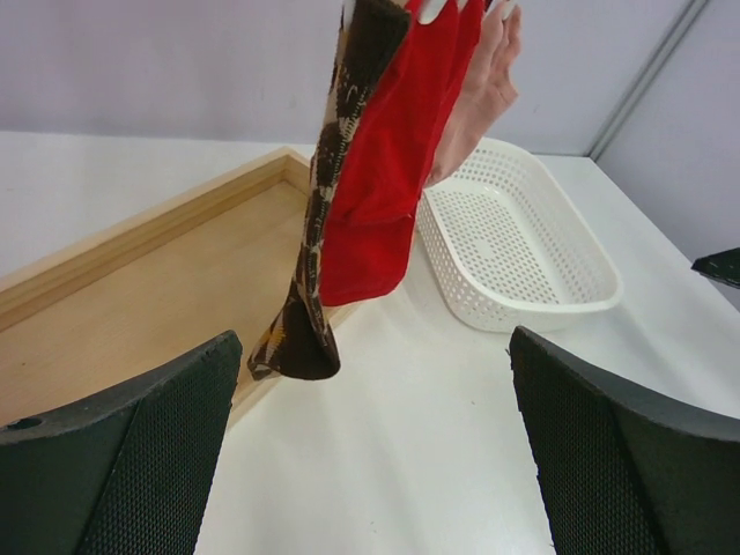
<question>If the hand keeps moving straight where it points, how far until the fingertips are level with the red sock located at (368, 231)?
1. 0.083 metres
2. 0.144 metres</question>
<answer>2</answer>
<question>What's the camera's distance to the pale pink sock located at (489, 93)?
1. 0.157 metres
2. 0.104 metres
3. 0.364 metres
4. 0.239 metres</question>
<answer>3</answer>
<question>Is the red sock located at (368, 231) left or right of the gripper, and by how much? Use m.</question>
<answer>0.004 metres to the left</answer>
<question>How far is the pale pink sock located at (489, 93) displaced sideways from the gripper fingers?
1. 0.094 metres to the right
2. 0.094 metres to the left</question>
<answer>1</answer>
